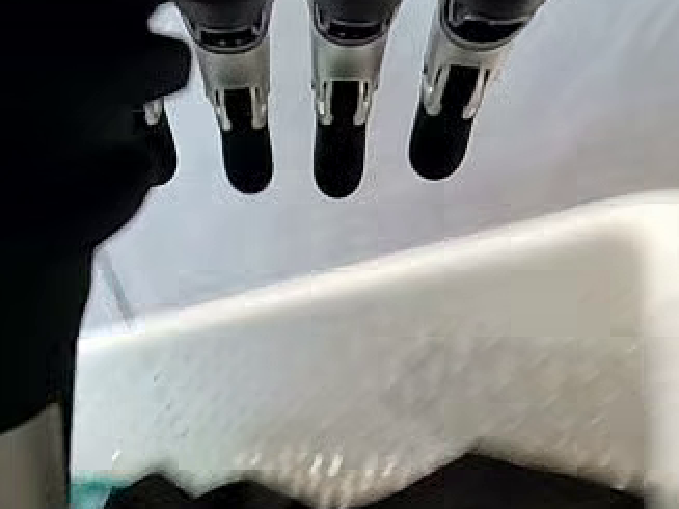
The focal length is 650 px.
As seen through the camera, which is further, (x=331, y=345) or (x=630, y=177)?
(x=630, y=177)

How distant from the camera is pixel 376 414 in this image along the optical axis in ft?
0.802

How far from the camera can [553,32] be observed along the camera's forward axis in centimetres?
32.7

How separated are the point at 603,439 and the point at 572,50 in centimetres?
19.4

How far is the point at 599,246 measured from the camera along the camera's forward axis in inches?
7.93

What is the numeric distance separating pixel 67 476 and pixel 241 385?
214 mm

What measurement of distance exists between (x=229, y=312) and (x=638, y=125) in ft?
0.660

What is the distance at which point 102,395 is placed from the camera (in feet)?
1.067

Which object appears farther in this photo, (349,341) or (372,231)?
(372,231)

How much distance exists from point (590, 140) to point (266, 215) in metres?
0.210

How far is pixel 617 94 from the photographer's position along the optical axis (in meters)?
0.320

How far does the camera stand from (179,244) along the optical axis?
51.0 cm

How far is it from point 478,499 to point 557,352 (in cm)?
6.1

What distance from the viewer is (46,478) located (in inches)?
2.55

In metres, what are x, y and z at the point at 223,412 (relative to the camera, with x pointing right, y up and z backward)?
(-0.053, -0.072, -0.289)

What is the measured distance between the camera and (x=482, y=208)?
1.202 feet

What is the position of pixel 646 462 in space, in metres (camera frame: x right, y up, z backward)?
(0.086, -0.059, -0.188)

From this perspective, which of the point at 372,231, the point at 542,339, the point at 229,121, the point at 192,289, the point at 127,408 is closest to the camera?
the point at 229,121

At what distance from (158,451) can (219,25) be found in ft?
0.797

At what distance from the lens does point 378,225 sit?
406 millimetres

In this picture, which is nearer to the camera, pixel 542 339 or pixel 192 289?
pixel 542 339

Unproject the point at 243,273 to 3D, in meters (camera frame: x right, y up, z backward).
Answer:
(-0.071, -0.014, -0.479)

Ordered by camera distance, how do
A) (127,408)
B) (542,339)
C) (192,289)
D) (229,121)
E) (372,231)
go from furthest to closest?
(192,289)
(372,231)
(127,408)
(542,339)
(229,121)
